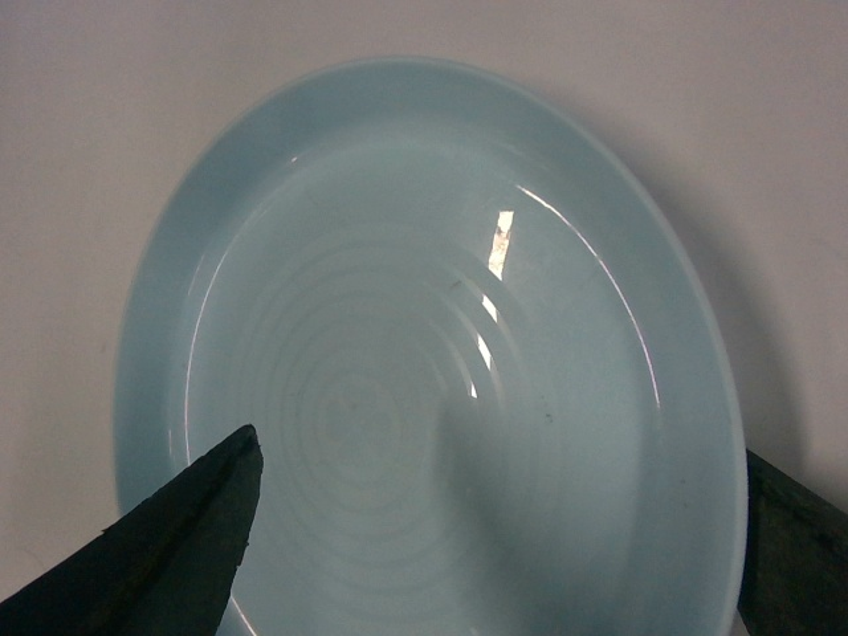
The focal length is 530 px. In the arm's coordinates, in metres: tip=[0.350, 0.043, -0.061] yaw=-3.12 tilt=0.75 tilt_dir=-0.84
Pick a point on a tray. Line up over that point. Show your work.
Tray: at (437, 384)
Going straight down, the gripper lands at: (509, 439)
Error right in the image ≈ -0.018 m
Error up in the image ≈ 0.011 m
Image right, in the arm's axes = (cos(yaw), sin(yaw)) = (cos(-3.12), sin(-3.12)) = (-1.000, -0.022)
Image up, in the arm's axes = (-sin(yaw), cos(yaw)) = (0.022, -1.000)
Move = error right × image right + error up × image up = -0.018 × (-1.000, -0.022) + 0.011 × (0.022, -1.000) = (0.018, -0.011) m
Target = tip + move = (0.350, 0.043) + (0.018, -0.011) = (0.368, 0.032) m
Length of the move = √(0.018² + (-0.011)²) = 0.021 m
Already lined up (within 0.02 m)? 0.021 ≥ 0.02, so no
